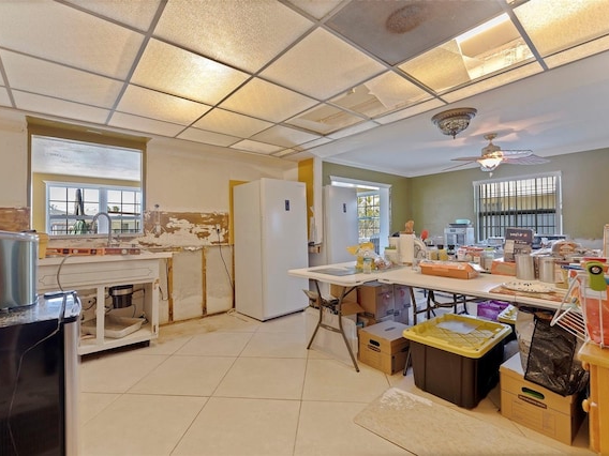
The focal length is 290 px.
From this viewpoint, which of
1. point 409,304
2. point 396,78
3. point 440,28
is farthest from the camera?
point 409,304

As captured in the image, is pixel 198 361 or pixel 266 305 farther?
pixel 266 305

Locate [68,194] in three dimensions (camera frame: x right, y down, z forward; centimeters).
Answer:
(-287, -41, 352)

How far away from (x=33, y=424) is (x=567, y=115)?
4.77 meters

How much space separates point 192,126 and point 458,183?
511 centimetres

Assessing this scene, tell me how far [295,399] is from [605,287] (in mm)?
1765

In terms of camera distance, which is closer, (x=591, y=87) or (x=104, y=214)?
(x=591, y=87)

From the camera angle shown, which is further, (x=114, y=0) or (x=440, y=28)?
(x=440, y=28)

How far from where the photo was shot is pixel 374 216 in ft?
20.5

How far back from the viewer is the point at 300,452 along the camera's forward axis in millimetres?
1518

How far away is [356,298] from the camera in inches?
113

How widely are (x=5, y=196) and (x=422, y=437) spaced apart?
3900 millimetres

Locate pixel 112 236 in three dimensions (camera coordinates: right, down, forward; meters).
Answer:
(-2.16, 0.09, 3.27)

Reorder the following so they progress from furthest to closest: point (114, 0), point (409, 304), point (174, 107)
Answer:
point (409, 304) → point (174, 107) → point (114, 0)

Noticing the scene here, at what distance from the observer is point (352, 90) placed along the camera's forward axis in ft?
7.64

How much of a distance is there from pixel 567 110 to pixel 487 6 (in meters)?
2.41

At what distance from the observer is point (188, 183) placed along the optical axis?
388 cm

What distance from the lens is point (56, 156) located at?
344cm

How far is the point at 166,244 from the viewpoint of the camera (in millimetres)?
3702

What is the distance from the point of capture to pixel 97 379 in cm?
229

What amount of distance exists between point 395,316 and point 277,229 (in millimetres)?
1802

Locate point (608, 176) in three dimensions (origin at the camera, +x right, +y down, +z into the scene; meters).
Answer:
(4.40, -0.75, 4.23)

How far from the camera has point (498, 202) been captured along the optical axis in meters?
5.55
